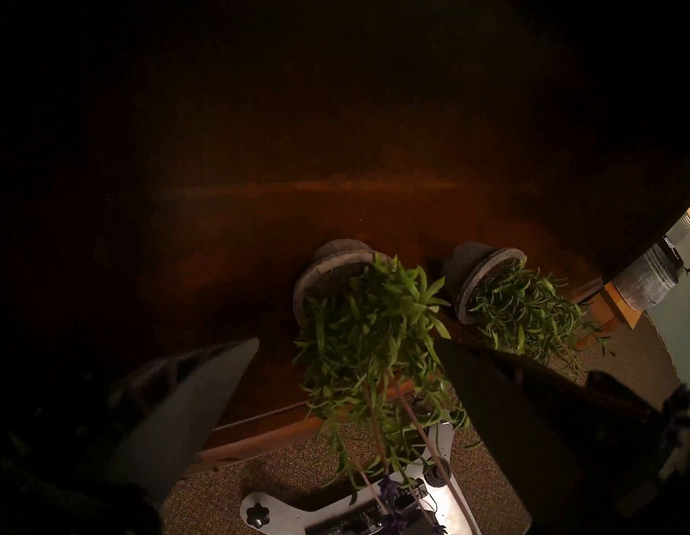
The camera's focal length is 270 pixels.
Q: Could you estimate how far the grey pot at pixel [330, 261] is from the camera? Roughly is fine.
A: 20 centimetres
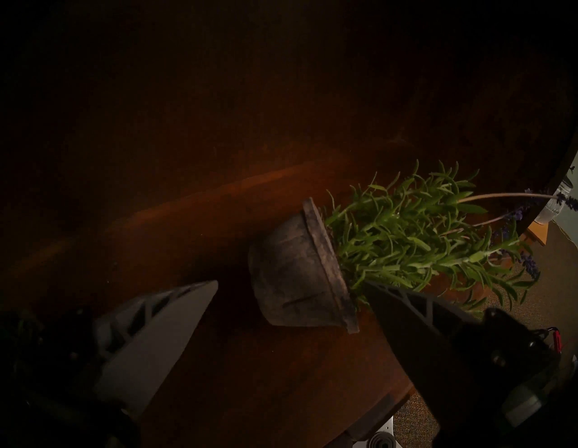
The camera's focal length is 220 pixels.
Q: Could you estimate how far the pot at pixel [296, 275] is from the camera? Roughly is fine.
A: 11 centimetres
